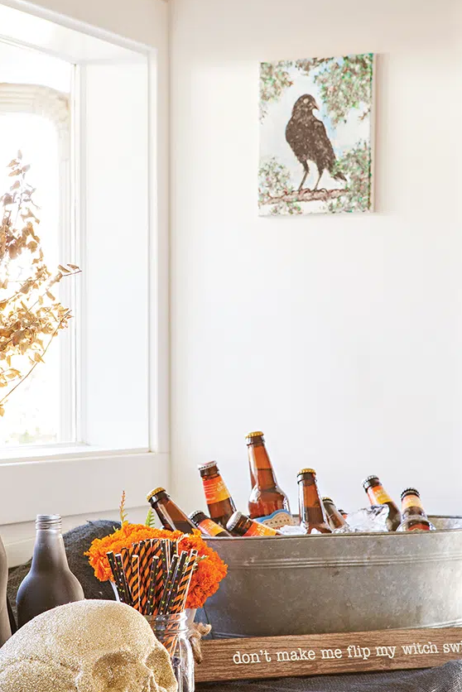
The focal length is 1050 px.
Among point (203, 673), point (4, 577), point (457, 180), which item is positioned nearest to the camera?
point (4, 577)

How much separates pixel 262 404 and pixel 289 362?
10 cm

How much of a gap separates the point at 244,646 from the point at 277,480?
85cm

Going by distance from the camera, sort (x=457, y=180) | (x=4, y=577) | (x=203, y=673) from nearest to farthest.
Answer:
(x=4, y=577) < (x=203, y=673) < (x=457, y=180)

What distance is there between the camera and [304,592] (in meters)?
1.40

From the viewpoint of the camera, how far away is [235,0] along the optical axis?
7.31ft

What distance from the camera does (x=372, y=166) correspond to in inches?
81.8

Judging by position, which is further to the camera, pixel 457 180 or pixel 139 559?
pixel 457 180

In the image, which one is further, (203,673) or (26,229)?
(203,673)

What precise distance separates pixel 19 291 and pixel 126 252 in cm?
119

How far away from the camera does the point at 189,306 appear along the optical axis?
2.27 metres

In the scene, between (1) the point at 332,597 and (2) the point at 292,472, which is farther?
(2) the point at 292,472

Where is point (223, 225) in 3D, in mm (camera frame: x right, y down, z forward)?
(-15, -255, 2238)

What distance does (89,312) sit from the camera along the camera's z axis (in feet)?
7.56

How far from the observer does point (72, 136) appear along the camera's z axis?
2.34 meters

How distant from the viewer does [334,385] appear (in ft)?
6.95

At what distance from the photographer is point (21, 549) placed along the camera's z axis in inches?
67.8

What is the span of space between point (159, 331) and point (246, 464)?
0.34 meters

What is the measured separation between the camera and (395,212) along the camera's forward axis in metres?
2.08

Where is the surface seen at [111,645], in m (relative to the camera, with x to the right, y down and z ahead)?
(-0.10, 0.26, 0.91)

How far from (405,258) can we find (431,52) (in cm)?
40

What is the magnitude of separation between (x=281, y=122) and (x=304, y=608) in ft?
3.61

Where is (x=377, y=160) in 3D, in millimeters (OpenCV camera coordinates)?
(287, -364, 2089)
